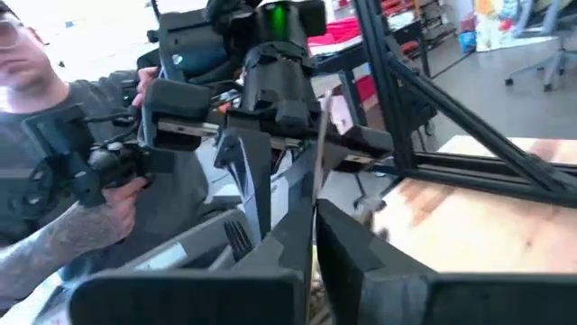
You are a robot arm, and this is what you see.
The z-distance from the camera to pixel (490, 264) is 13.2in.
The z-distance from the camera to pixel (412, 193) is 20.0in.
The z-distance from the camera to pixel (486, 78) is 112.7in.
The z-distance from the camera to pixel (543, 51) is 114.2in.
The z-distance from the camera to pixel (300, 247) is 2.7in.
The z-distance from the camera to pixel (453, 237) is 15.3in.
